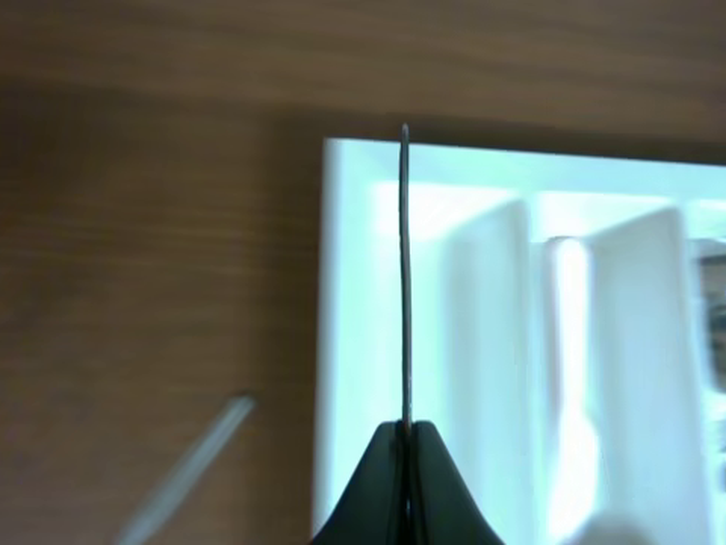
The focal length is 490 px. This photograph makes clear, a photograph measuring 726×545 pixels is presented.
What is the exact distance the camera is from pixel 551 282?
0.879ft

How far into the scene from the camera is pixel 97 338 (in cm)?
25.2

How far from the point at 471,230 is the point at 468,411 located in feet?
0.312

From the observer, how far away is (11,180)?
27.1 cm

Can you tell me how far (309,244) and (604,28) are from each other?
24.8 centimetres

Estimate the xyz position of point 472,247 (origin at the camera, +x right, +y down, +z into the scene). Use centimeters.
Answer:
(6.0, -1.4, 26.4)

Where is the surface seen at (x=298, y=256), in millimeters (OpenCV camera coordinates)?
(-34, -8, 268)

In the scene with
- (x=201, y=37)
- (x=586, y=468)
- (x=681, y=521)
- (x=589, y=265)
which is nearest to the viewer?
(x=681, y=521)

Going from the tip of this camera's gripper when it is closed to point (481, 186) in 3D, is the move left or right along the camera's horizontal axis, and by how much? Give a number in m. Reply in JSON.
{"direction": "right", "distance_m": 0.049}

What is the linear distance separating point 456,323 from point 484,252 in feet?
0.136

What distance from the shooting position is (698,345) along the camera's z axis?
0.222 m

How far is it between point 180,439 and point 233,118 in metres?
0.173

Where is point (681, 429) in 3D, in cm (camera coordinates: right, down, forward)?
(15.4, 7.6, 22.3)

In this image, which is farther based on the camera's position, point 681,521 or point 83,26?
point 83,26

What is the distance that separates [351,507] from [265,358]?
199 millimetres

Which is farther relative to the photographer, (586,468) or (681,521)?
(586,468)

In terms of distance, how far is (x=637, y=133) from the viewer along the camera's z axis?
0.980ft

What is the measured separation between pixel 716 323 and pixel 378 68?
0.250 meters

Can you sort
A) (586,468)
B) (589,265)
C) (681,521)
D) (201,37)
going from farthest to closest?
(201,37) → (589,265) → (586,468) → (681,521)

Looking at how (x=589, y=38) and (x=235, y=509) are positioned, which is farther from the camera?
(x=589, y=38)

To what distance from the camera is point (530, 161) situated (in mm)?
235

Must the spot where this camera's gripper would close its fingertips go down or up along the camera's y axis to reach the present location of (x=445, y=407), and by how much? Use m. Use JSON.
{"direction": "down", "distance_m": 0.037}

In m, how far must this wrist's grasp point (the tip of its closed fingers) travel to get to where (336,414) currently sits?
0.118

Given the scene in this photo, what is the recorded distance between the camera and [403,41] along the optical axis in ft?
0.998

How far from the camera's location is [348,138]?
0.943ft

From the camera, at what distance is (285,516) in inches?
9.42

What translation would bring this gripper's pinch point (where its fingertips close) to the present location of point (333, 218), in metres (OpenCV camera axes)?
(-0.021, -0.058, 0.132)
